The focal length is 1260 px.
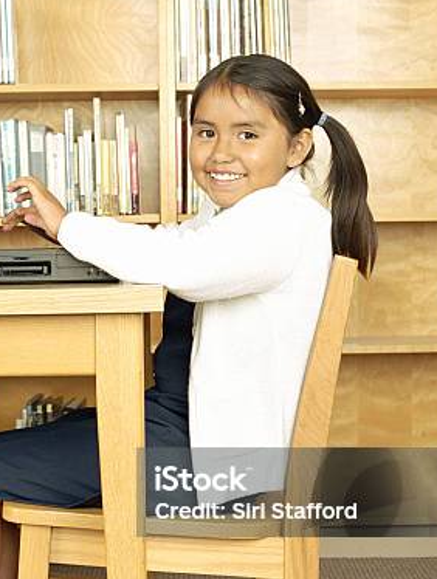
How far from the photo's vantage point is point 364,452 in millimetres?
3689

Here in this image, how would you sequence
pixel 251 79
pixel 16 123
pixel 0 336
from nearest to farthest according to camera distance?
pixel 0 336 → pixel 251 79 → pixel 16 123

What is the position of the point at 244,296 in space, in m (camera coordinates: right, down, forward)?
(0.04, 0.01, 1.79)

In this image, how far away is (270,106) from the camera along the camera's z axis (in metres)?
2.00

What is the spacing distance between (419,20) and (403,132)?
0.32 meters

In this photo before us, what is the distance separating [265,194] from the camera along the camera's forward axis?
5.93 ft

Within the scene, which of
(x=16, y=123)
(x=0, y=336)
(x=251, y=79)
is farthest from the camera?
(x=16, y=123)

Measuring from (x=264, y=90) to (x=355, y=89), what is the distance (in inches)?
59.0

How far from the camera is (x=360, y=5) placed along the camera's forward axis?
3.67 meters

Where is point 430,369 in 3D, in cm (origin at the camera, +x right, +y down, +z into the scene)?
(61, 23, 370)

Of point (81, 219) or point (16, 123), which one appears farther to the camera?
point (16, 123)

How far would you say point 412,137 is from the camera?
3.70 meters

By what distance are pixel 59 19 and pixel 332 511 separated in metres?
1.63

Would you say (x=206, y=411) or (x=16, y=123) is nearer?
(x=206, y=411)

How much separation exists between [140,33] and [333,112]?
23.7 inches

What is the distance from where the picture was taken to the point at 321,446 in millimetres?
1780

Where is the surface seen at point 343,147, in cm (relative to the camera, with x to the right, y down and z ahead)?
(20, -22, 200)

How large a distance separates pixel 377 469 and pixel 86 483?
82.1 inches

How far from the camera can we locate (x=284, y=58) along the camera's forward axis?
350 centimetres

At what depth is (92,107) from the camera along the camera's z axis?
11.9 ft

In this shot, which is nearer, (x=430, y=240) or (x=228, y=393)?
(x=228, y=393)

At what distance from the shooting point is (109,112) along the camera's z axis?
11.9 ft

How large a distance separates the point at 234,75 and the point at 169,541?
2.45 feet
